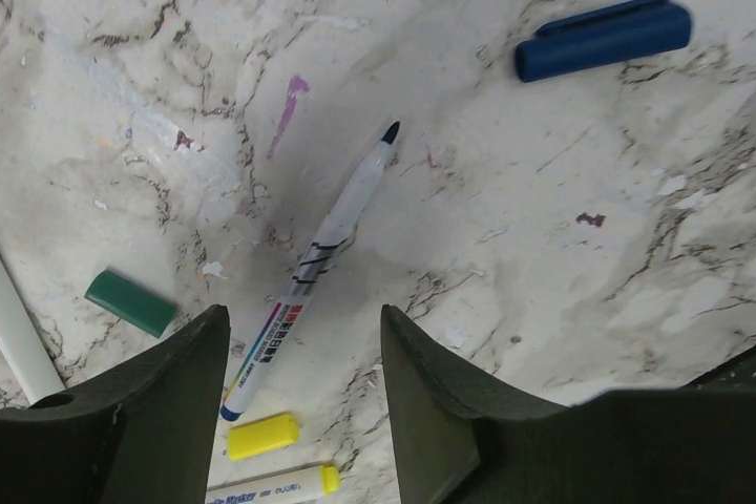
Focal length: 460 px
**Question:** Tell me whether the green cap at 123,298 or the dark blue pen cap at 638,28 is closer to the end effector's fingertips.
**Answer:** the green cap

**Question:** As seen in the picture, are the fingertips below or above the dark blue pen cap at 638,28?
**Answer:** below

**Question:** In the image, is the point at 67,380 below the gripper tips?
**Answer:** yes

